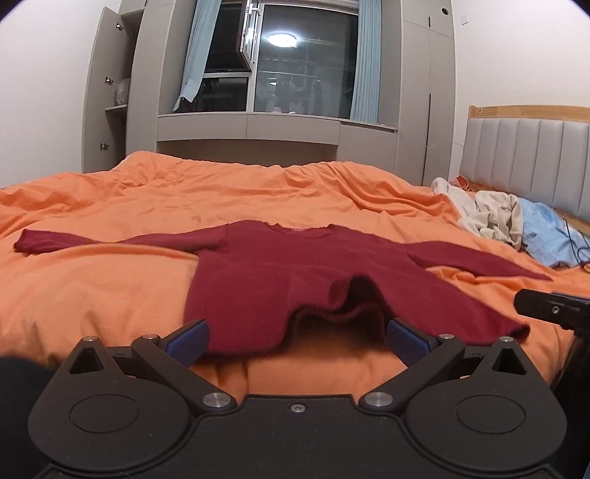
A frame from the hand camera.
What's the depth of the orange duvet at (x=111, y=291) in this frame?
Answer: 21.6 centimetres
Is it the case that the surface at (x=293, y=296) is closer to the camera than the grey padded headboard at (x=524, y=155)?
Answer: Yep
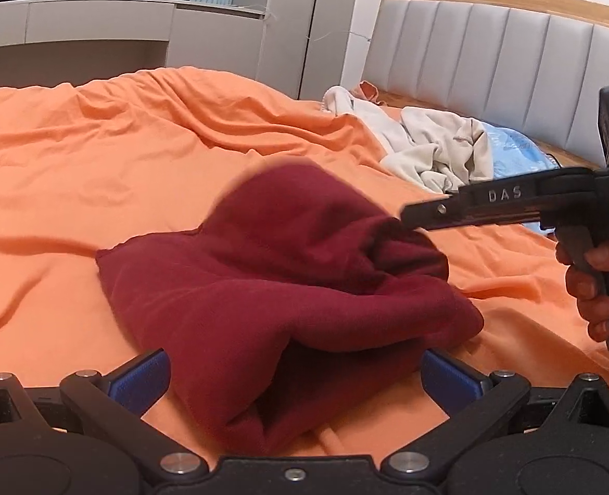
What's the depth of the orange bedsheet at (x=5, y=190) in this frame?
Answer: 42.4 centimetres
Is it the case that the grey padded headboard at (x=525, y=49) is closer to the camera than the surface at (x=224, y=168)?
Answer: Nope
